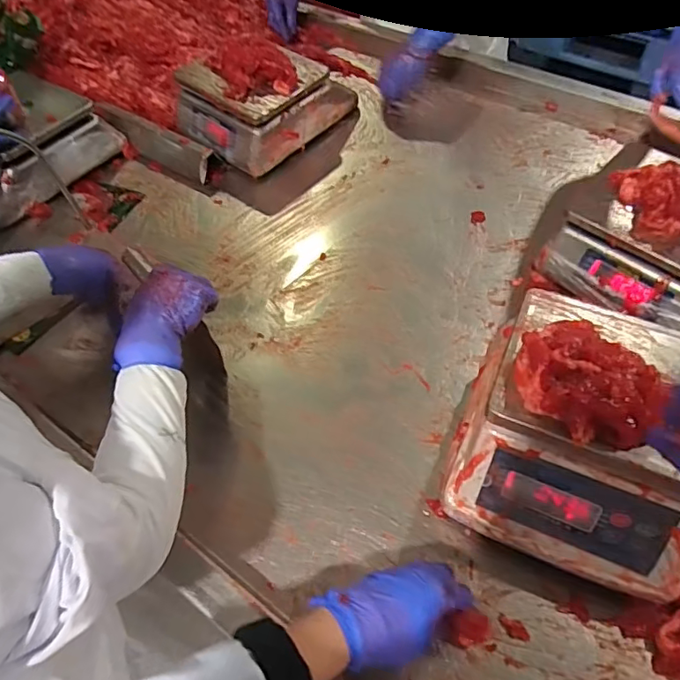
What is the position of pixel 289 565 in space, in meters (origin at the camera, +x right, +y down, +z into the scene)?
(-0.053, 0.235, 0.561)

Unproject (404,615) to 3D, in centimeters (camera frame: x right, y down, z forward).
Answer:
(5.0, 21.4, 41.8)

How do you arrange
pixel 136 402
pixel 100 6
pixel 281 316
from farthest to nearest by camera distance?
pixel 100 6, pixel 281 316, pixel 136 402

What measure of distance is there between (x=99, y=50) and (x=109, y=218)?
46.3cm

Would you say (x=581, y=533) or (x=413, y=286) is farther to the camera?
(x=413, y=286)

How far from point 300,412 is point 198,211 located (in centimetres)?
43.1

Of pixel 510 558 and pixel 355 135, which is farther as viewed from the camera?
pixel 355 135

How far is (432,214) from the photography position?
34.32 inches

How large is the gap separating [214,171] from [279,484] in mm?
596

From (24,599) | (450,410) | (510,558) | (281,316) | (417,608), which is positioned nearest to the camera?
(24,599)

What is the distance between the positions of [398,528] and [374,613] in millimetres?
166

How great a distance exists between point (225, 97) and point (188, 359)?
1.585ft

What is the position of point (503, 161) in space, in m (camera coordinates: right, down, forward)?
(0.285, -0.311, 0.936)

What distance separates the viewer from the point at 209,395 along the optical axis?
686 mm

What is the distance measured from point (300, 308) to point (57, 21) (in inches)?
37.73

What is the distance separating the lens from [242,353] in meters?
0.719

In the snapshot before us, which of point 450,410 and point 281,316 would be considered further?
point 281,316

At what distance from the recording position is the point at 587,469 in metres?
0.485

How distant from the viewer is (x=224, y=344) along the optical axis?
2.393ft

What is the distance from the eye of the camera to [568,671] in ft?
1.626

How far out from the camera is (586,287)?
727 millimetres

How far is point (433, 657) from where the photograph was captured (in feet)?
1.665

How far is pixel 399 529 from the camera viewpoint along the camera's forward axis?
0.574m
